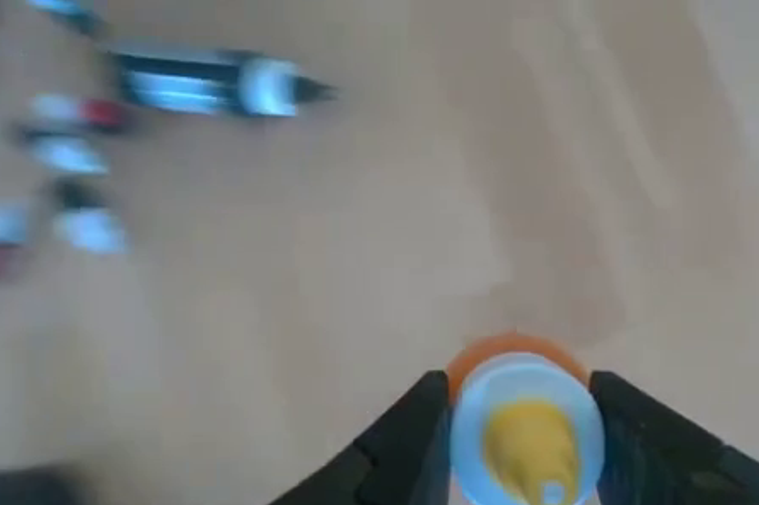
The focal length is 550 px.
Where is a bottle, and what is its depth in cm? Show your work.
Pixel: (183, 81)
Edges: (115, 76), (333, 88)
Size in pixels = √((333 - 115)² + (88 - 76)²) = 218 px
Real size ≈ 11.5 cm
Distance from the camera = focal length × real size / size in pixels = 550 × 11.5 / 218 = 29.0 cm
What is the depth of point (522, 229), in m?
0.288
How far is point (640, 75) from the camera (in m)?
0.289
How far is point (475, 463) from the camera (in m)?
0.089
